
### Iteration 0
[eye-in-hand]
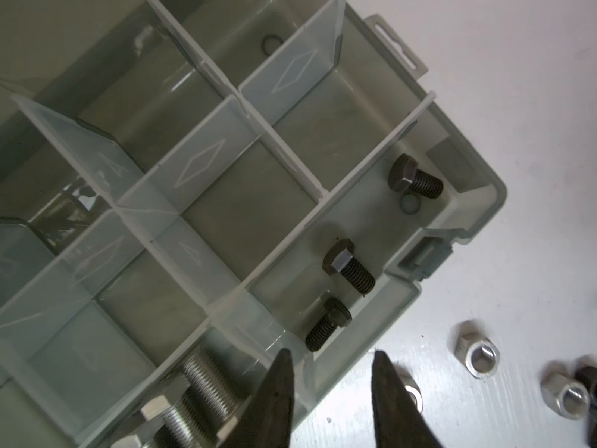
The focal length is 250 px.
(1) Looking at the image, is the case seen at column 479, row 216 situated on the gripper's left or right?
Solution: right
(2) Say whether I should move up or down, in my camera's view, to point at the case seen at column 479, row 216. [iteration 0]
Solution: up

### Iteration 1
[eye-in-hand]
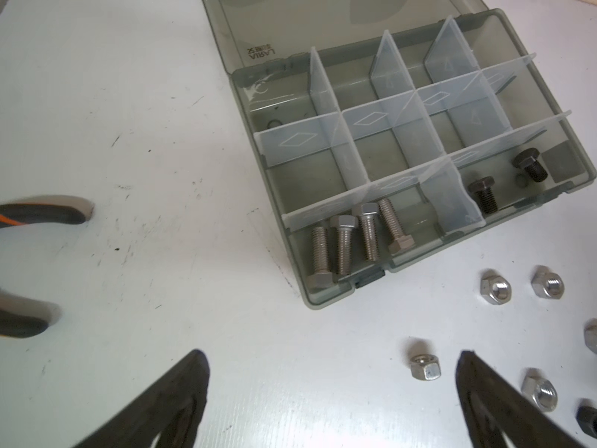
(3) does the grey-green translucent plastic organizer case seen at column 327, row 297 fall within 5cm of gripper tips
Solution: No.

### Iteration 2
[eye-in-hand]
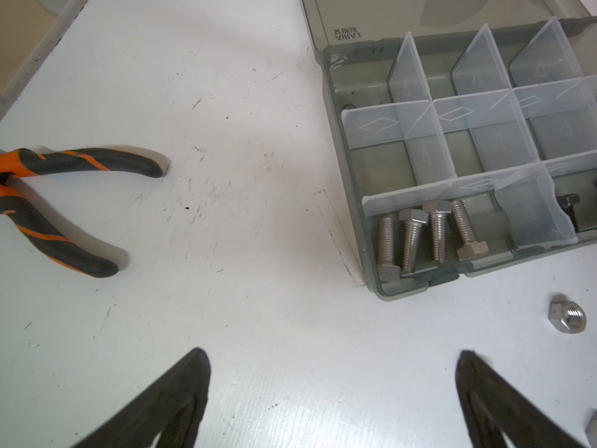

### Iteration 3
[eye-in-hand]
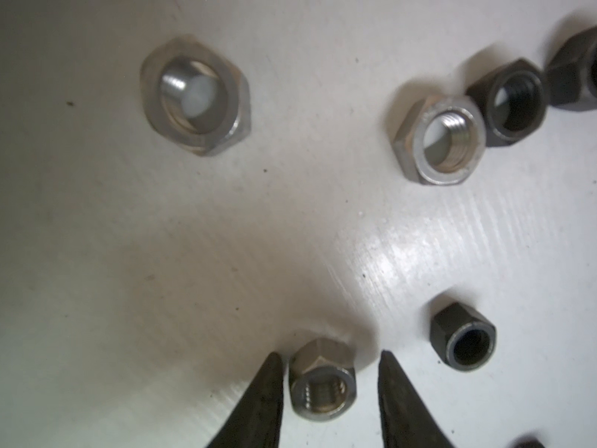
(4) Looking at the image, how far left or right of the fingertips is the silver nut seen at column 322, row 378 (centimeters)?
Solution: left 0.4
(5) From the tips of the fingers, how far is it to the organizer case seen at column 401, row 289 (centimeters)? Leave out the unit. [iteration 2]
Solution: 9.0
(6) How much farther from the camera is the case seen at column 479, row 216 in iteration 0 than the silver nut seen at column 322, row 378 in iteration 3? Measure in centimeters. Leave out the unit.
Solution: 4.1
